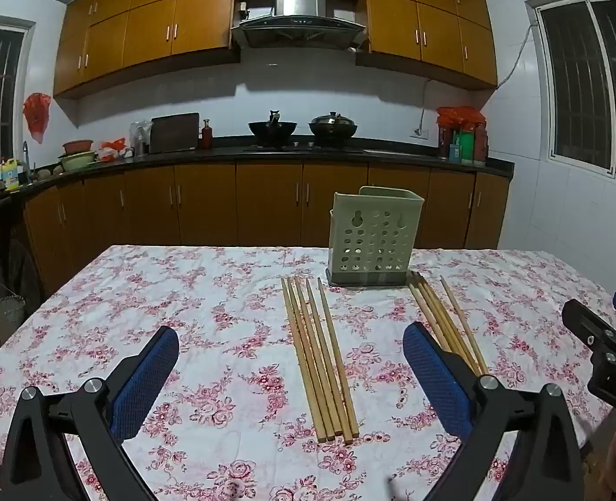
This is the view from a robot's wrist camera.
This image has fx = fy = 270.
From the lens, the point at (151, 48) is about 1228 millimetres away.
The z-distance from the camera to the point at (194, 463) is 147 millimetres.
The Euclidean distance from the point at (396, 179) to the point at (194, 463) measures 1637 millimetres.
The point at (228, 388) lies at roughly 226 millimetres from the camera.
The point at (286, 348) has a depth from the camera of 286 millimetres.
